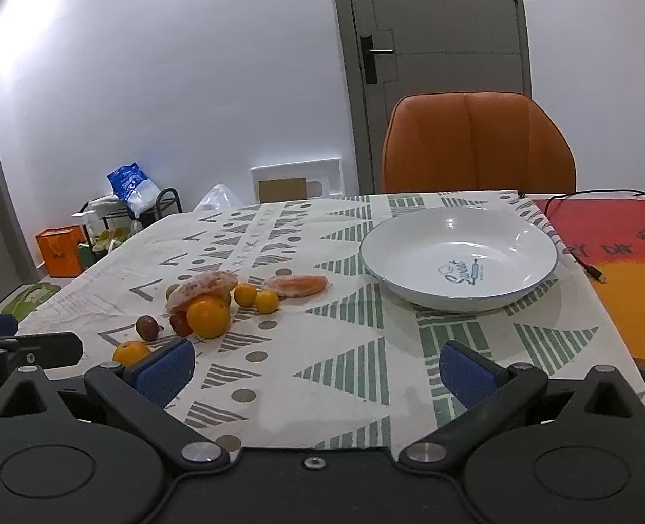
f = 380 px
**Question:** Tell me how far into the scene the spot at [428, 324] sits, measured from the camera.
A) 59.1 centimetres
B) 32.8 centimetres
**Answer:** B) 32.8 centimetres

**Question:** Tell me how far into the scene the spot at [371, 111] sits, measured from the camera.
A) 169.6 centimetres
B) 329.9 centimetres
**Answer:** A) 169.6 centimetres

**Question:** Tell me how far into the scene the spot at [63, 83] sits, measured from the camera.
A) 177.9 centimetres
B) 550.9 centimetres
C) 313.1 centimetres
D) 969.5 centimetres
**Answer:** A) 177.9 centimetres

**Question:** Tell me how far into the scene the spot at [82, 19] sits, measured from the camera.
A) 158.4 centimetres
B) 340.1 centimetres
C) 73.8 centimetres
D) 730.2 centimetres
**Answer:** A) 158.4 centimetres

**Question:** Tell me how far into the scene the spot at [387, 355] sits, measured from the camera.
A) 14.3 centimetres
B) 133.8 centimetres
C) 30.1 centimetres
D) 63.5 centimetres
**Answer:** C) 30.1 centimetres

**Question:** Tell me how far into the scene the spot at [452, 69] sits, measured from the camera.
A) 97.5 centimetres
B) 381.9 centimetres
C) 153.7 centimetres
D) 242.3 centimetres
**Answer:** C) 153.7 centimetres

